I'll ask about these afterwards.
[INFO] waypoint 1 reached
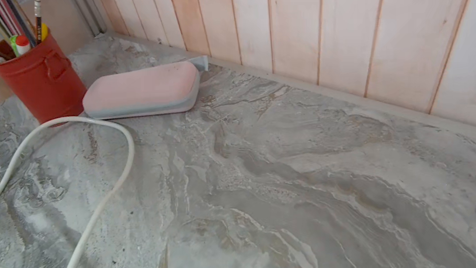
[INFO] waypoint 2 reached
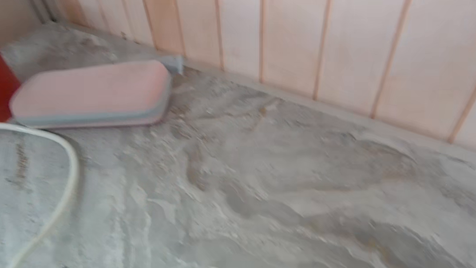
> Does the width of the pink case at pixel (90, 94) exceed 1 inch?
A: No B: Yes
B
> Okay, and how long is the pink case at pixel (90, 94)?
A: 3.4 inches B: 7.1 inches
B
